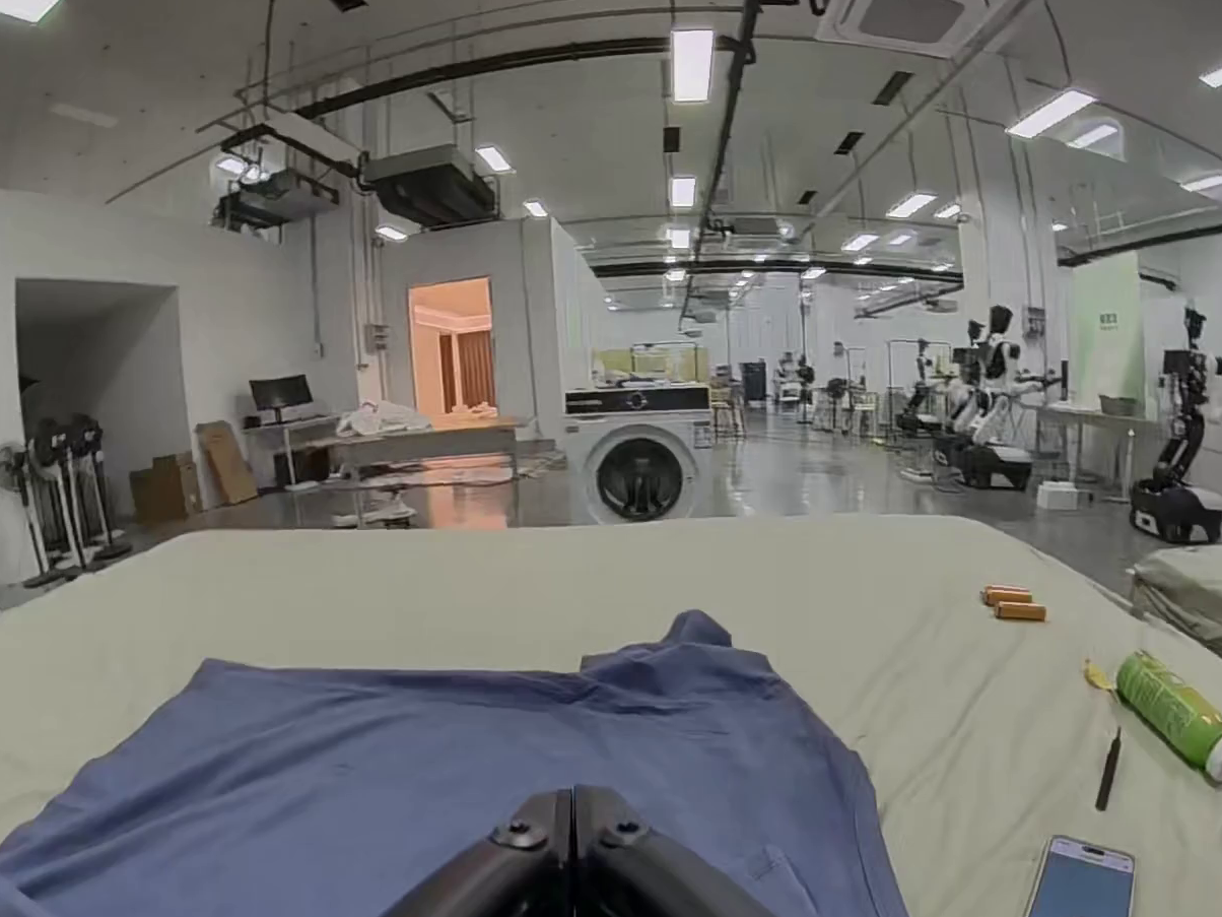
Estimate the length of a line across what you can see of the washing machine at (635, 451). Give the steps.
Actual size ≈ 59.8 cm
Endpoints: (566, 459), (712, 444)
Size in pixels = sqrt((712 - 566)^2 + (459 - 444)^2) = 147 px
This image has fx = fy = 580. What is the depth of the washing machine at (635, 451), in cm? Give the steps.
Distance from the camera = focal length * actual size / size in pixels = 580 * 59.8 / 147 = 235.9 cm
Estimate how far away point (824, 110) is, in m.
6.71
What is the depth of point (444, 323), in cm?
738.8
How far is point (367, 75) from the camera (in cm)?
506.5
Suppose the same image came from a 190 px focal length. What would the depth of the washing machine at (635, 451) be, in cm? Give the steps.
Distance from the camera = focal length * actual size / size in pixels = 190 * 59.8 / 147 = 77.3 cm
